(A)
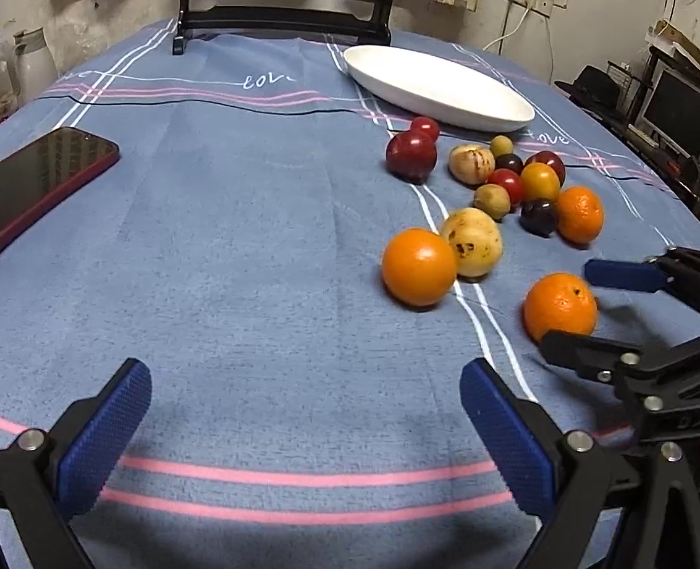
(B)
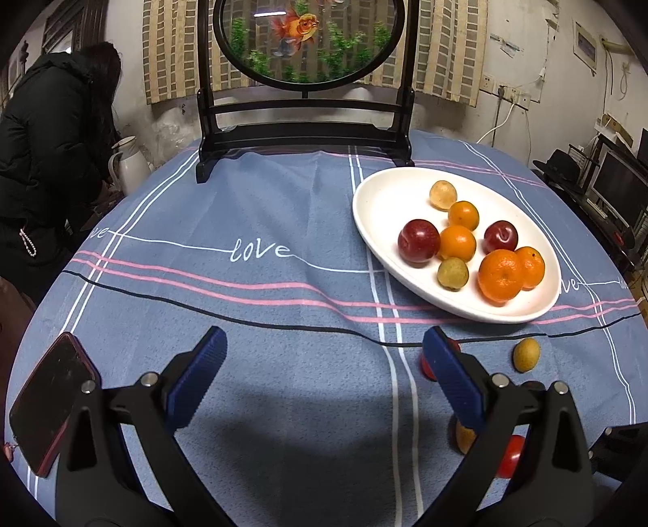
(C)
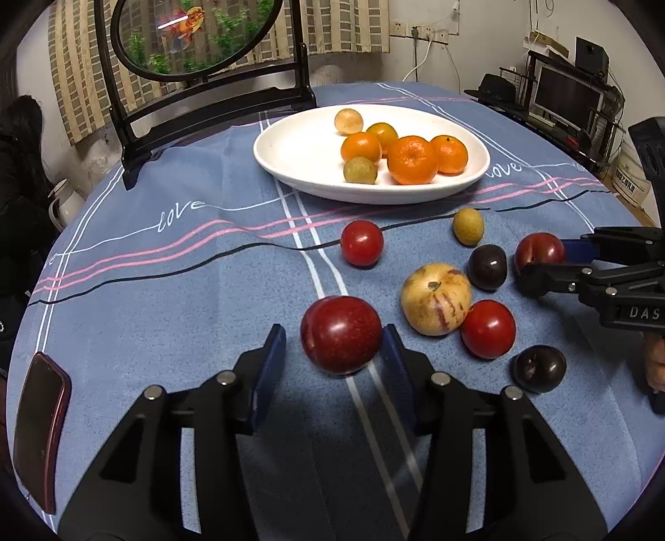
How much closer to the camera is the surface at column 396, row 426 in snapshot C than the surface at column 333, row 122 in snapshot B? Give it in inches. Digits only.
11.0
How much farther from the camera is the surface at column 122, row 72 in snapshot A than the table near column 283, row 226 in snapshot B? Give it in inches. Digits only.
3.1
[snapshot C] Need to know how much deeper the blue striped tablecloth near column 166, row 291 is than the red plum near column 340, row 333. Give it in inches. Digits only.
2.2
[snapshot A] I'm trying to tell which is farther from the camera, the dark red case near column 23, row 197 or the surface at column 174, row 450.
dark red case near column 23, row 197
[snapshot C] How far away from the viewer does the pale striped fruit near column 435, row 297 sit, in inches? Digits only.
4.6
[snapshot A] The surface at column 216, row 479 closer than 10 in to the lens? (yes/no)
yes
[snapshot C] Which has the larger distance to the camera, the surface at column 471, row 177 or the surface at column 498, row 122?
surface at column 498, row 122
